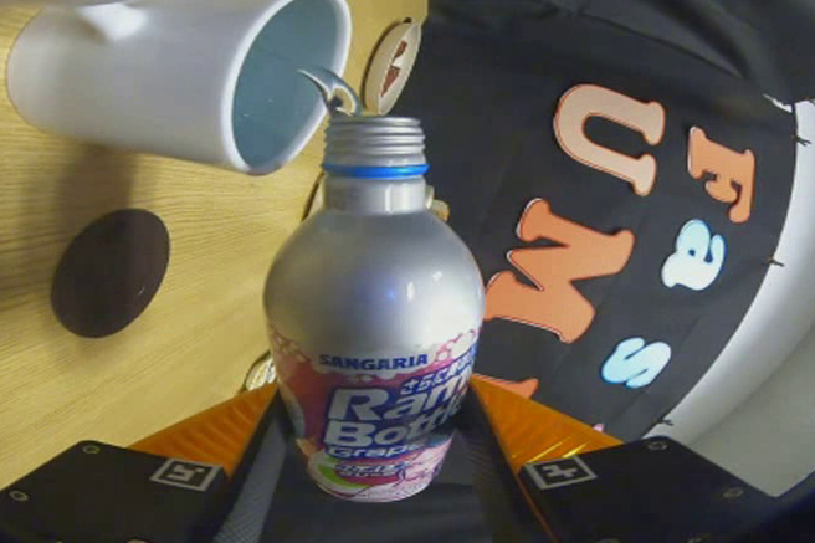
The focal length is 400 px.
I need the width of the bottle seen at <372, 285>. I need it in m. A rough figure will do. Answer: 0.06 metres
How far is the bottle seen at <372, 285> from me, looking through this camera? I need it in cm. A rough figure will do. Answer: 9 centimetres
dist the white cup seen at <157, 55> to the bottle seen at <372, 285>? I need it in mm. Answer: 88 millimetres
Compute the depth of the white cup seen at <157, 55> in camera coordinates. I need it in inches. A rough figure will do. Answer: 3 inches
